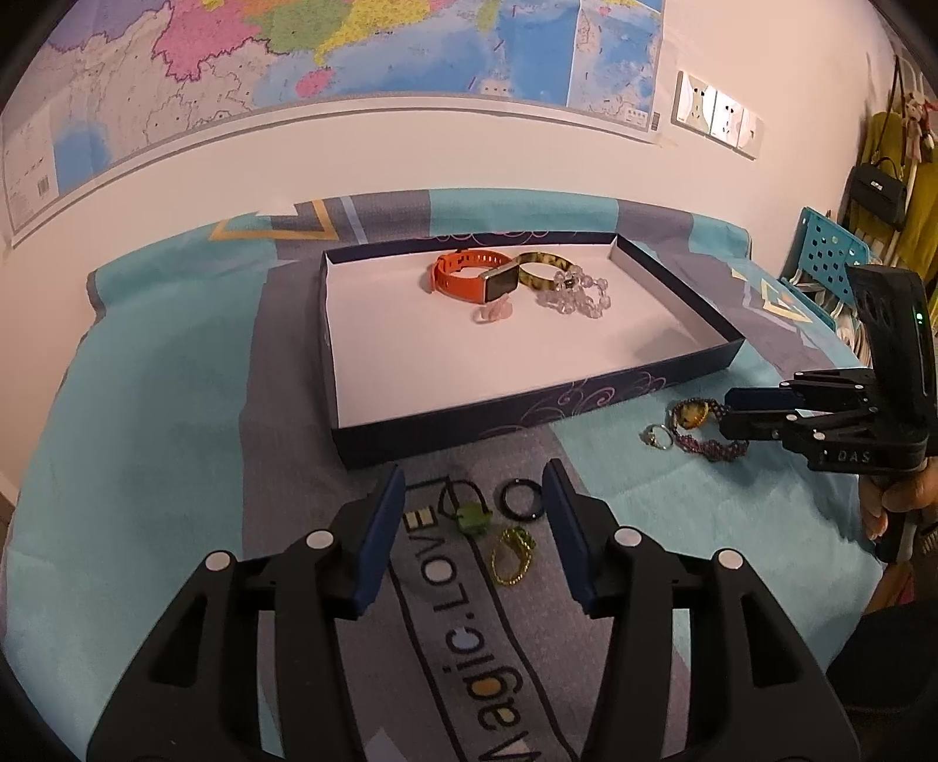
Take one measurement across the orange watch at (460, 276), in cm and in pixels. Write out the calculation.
Real size: about 6.9 cm
Opposite edges: (430, 276), (518, 276)
Size in the image = 518 - 430 = 88 px
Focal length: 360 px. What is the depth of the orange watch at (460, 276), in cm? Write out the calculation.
Depth = focal length * real size / size in the image = 360 * 6.9 / 88 = 28.2 cm
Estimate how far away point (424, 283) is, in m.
0.284
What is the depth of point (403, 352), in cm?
22.4
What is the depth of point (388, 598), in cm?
12.2
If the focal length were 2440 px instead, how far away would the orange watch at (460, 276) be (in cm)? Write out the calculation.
Depth = focal length * real size / size in the image = 2440 * 6.9 / 88 = 191.3 cm
